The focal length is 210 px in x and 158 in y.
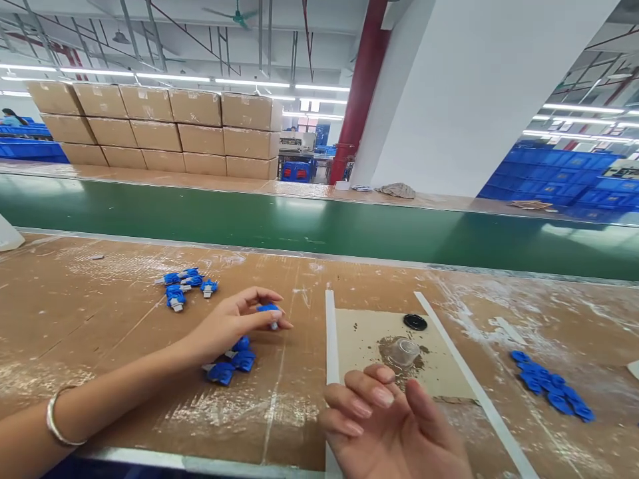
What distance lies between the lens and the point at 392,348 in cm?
31.0

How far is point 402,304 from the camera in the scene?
0.409m

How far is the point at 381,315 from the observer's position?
36.8cm

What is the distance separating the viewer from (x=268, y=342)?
0.292 m

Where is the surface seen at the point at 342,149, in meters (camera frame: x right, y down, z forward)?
(0.185, -1.010, 1.868)

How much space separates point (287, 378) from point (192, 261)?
34.6cm

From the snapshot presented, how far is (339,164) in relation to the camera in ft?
6.415

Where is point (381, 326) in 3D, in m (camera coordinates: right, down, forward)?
(0.098, 0.184, 0.347)

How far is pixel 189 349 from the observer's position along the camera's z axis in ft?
0.627

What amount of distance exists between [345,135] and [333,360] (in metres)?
2.019

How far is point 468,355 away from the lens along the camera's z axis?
0.328 metres

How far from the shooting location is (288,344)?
29.5 centimetres

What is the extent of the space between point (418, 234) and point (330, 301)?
1401 millimetres

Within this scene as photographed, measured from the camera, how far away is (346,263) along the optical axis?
0.514 meters

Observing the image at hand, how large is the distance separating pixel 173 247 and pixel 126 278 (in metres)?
0.138

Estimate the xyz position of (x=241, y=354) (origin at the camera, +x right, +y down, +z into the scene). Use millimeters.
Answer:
(-98, 191, 253)

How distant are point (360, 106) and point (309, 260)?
1890mm
